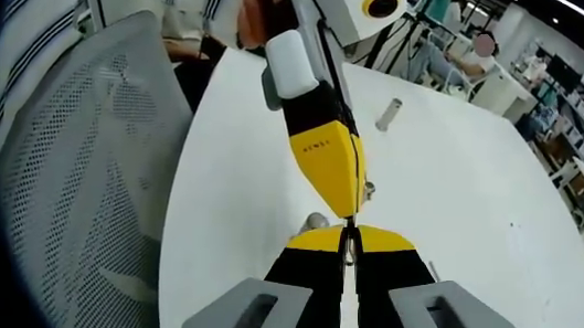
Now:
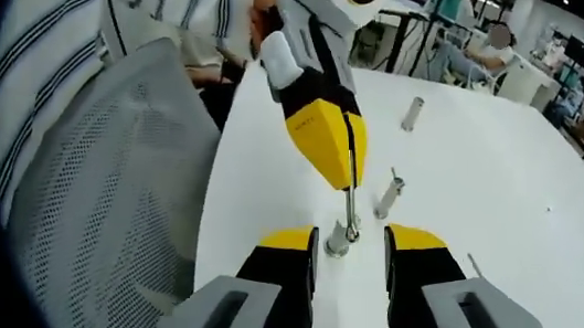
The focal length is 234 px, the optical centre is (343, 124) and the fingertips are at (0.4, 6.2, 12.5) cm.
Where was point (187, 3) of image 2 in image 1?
out of view
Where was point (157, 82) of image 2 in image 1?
[134, 56]
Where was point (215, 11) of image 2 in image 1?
out of view
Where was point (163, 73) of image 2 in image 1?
[142, 47]
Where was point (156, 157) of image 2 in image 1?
[126, 134]
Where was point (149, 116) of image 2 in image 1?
[123, 90]
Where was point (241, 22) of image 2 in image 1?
[233, 4]
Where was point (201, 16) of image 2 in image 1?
out of view
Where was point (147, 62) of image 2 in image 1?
[126, 34]
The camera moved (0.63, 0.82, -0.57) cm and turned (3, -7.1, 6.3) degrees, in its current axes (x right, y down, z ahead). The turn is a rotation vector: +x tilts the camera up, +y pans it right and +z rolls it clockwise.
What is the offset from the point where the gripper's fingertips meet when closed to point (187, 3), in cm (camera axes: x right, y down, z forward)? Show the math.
Match in image 1: out of view, so can't triangulate
Estimated depth ≈ 18.6 cm
Right of the camera ≈ -17.0 cm
Down from the camera ≈ -13.0 cm
Offset = (right, down, depth) - fingertips = (-17.0, -13.0, 18.6) - (0.4, 6.2, 12.5) = (-17.4, -19.2, 6.1) cm
Between the fingers? no
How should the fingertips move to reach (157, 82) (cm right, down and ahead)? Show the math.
Match in image 1: (134, 56)
Lens distortion: too large to triangulate
Estimated depth ≈ 20.2 cm
Right of the camera ≈ -21.4 cm
Down from the camera ≈ -4.8 cm
Offset = (right, down, depth) - fingertips = (-21.4, -4.8, 20.2) - (0.4, 6.2, 12.5) = (-21.8, -11.0, 7.7) cm
Between the fingers? no
